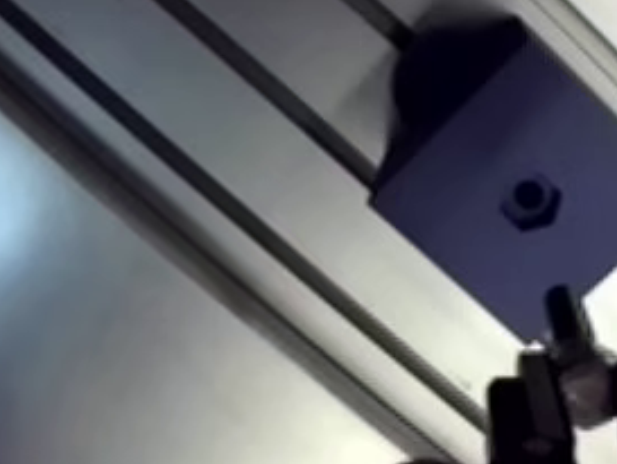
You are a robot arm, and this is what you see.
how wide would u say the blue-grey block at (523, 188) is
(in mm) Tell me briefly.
From the image, the width of the blue-grey block at (523, 188) is estimated at 74 mm.
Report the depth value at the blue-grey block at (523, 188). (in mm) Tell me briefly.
From the lens, the blue-grey block at (523, 188) is about 282 mm away.
